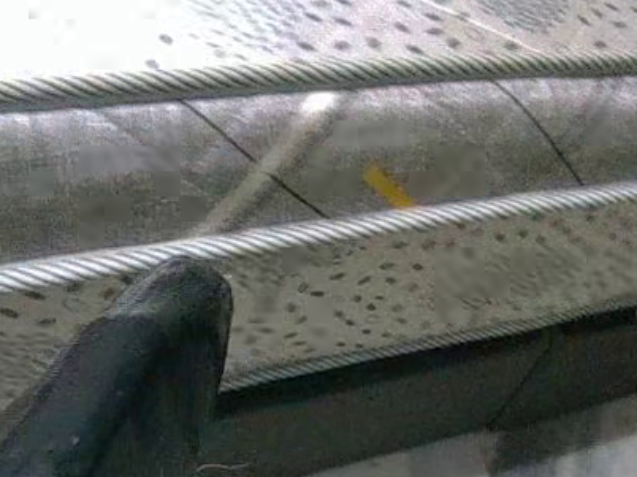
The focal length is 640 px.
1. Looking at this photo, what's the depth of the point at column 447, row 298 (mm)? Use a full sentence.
Relative to the camera, the point at column 447, row 298 sits at a depth of 413 millimetres.
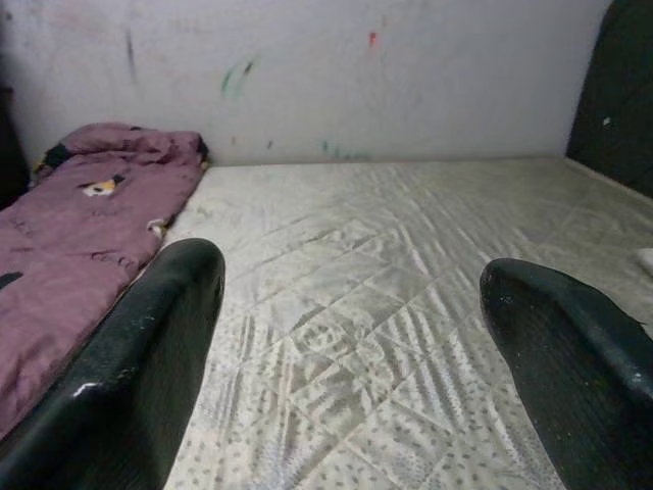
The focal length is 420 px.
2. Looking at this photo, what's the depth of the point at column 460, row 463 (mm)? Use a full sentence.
Relative to the camera, the point at column 460, row 463 sits at a depth of 465 millimetres.
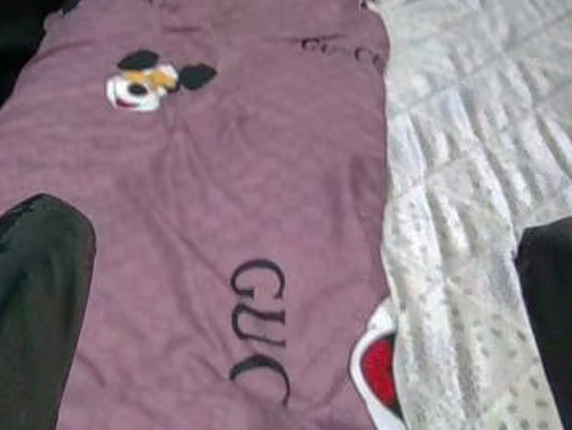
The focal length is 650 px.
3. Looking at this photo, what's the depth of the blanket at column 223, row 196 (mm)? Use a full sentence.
Relative to the camera, the blanket at column 223, row 196 sits at a depth of 597 millimetres.
